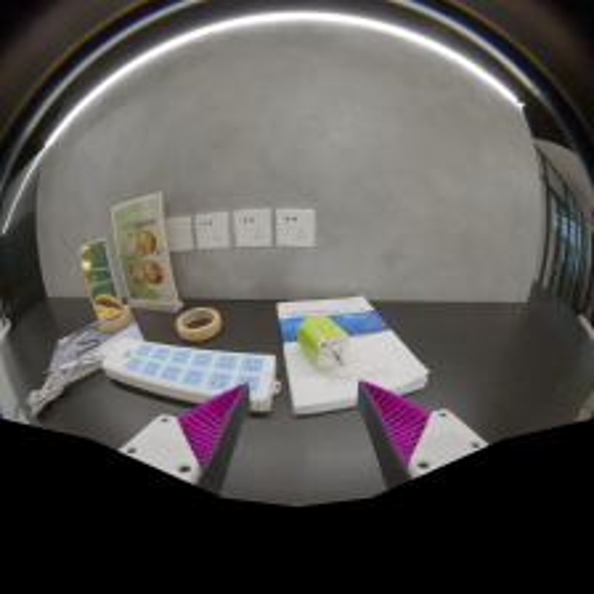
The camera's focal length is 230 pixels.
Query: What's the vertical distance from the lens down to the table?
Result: 272 mm
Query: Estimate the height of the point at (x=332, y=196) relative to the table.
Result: 263 mm
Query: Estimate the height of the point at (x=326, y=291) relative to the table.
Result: 26 mm
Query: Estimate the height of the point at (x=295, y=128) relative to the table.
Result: 428 mm
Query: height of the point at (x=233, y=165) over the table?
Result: 344 mm
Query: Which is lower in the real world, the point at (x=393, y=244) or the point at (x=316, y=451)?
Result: The point at (x=316, y=451)
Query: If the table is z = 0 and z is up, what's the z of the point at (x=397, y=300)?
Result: 0 mm
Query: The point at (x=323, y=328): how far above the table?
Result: 76 mm
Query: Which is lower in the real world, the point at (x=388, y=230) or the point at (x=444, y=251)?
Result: The point at (x=444, y=251)
